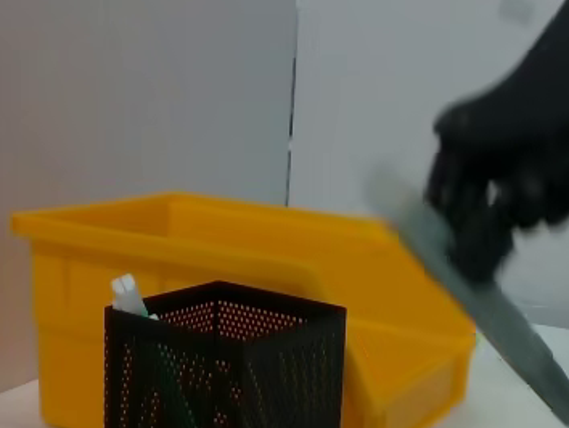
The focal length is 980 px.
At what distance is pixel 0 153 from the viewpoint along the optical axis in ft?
1.90

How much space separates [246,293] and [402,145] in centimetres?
46.5

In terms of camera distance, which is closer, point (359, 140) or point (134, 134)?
point (134, 134)

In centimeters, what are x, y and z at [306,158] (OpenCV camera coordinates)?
(2.0, -5.1, 90.7)

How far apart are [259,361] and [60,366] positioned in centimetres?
20.4

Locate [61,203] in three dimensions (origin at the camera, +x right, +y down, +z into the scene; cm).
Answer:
(-14.0, -0.6, 62.9)

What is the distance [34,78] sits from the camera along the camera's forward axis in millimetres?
597

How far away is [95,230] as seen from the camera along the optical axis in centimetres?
49.3

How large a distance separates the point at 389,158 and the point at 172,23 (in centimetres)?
25.0

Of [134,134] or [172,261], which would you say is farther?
[134,134]

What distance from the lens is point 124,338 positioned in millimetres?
380

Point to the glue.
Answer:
(516, 333)

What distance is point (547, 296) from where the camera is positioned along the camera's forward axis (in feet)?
2.75

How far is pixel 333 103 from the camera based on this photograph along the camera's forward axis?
35.11 inches

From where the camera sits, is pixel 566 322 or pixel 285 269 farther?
pixel 566 322

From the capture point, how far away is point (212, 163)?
78.9cm

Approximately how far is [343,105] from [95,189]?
0.993 feet

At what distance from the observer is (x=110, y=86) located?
0.66 meters
